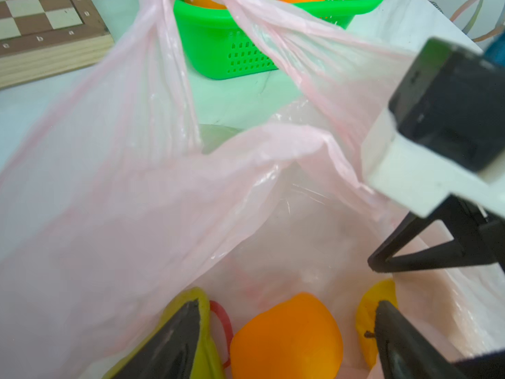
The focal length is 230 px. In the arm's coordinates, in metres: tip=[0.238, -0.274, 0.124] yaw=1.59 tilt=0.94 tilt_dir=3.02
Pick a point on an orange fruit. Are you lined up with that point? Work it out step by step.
Orange fruit: pixel (285, 344)
Spot straight below the gripper: (267, 314)
Offset right in the picture ≈ 0.011 m
Offset up in the picture ≈ -0.014 m
Picture right, in the arm's axes = (cos(yaw), sin(yaw)) = (cos(1.59), sin(1.59)) = (-0.019, 1.000)
Picture up, in the arm's axes = (-sin(yaw), cos(yaw)) = (-1.000, -0.019)
Move = offset right × picture right + offset up × picture up = 0.011 × (-0.019, 1.000) + (-0.014) × (-1.000, -0.019) = (0.014, 0.011) m
New position = tip + move = (0.238, -0.274) + (0.014, 0.011) = (0.252, -0.263) m
Length of the move = √(0.014² + 0.011²) = 0.018 m
Lined up (within 0.02 m)? 0.018 < 0.02, so yes
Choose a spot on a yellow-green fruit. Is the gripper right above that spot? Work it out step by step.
Yellow-green fruit: pixel (207, 339)
Spot straight below the gripper: (267, 314)
Offset right in the picture ≈ -0.037 m
Offset up in the picture ≈ -0.013 m
Picture right, in the arm's axes = (cos(yaw), sin(yaw)) = (cos(1.59), sin(1.59)) = (-0.019, 1.000)
Picture up, in the arm's axes = (-sin(yaw), cos(yaw)) = (-1.000, -0.019)
Move = offset right × picture right + offset up × picture up = -0.037 × (-0.019, 1.000) + (-0.013) × (-1.000, -0.019) = (0.014, -0.037) m
New position = tip + move = (0.238, -0.274) + (0.014, -0.037) = (0.252, -0.311) m
Length of the move = √(0.014² + (-0.037)²) = 0.040 m
Lined up (within 0.02 m)? 0.040 ≥ 0.02, so no
